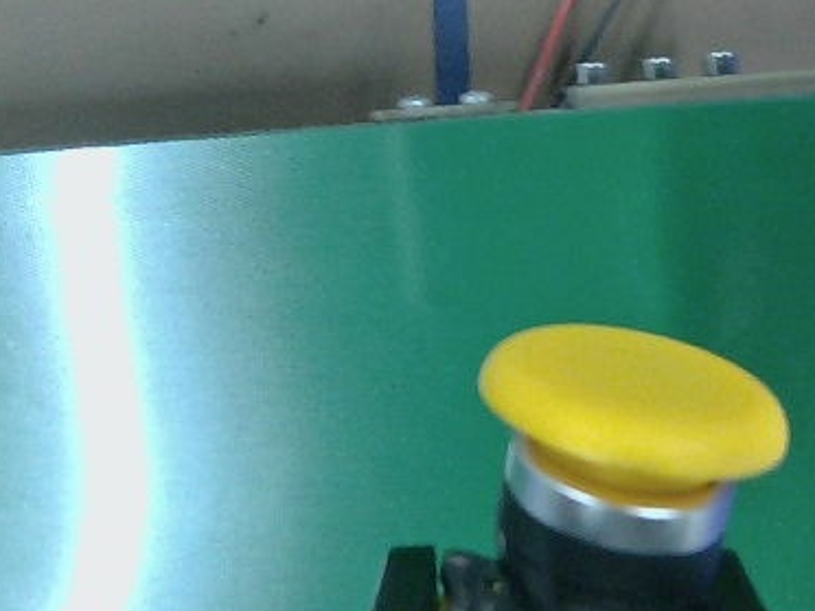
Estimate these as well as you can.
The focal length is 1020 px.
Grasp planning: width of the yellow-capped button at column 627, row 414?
4.3 centimetres.
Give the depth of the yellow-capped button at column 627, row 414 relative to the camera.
13.5 centimetres.
